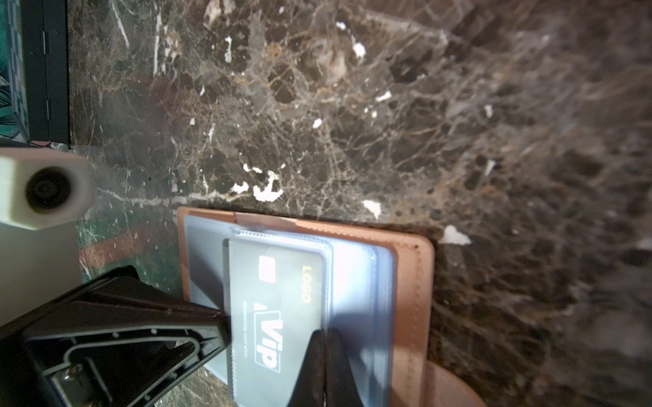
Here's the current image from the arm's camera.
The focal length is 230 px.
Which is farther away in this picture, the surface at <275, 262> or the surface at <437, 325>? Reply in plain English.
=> The farther one is the surface at <275, 262>.
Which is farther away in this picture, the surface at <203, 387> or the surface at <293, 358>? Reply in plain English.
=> The farther one is the surface at <203, 387>.
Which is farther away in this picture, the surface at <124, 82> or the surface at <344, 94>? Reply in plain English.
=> The farther one is the surface at <124, 82>.
